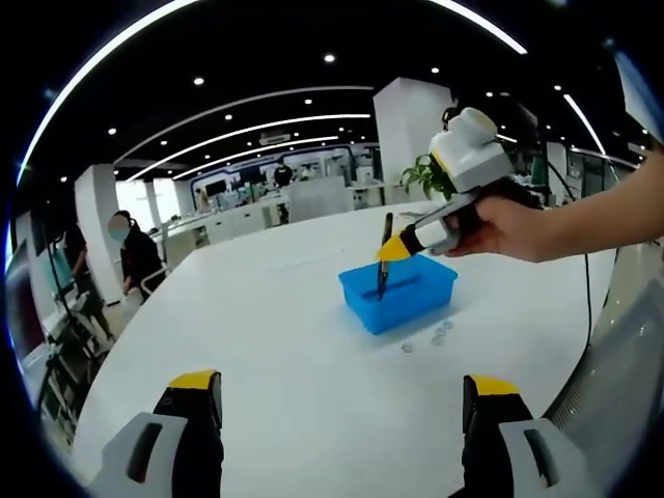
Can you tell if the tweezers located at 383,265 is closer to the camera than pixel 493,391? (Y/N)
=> N
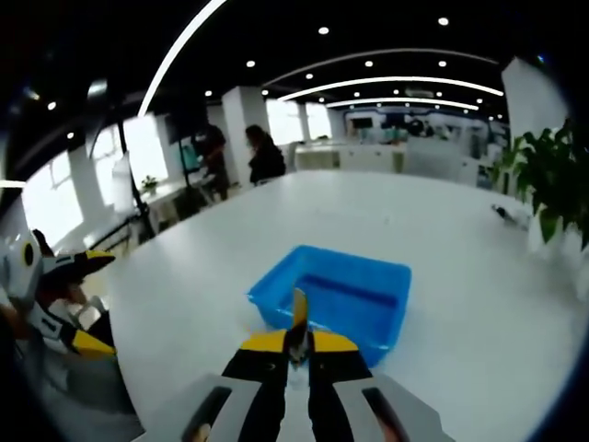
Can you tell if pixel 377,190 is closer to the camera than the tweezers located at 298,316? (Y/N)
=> N
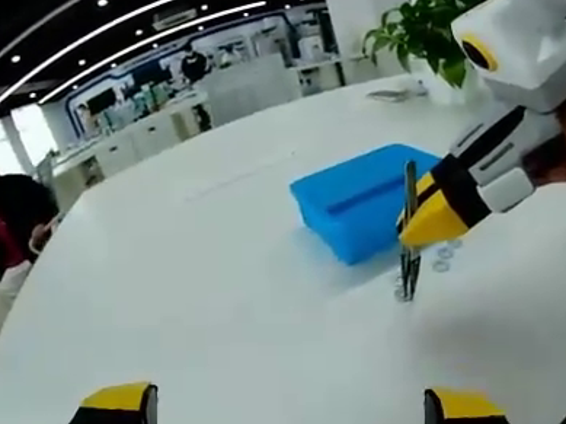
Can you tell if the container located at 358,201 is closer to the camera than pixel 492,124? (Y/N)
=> N
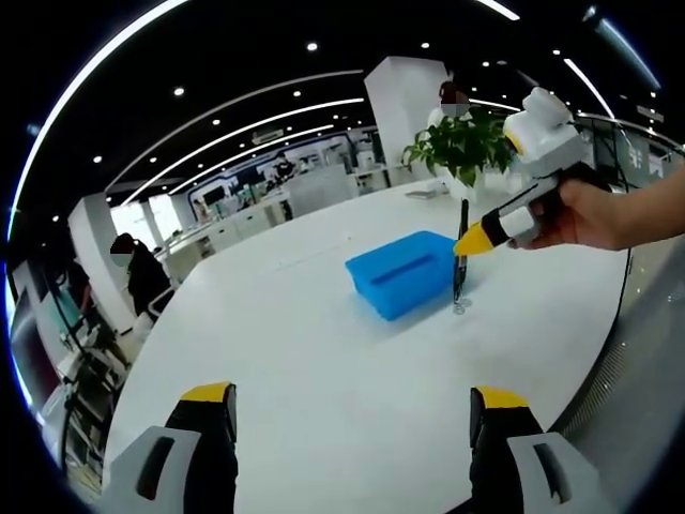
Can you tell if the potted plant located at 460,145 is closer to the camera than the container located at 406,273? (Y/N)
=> N
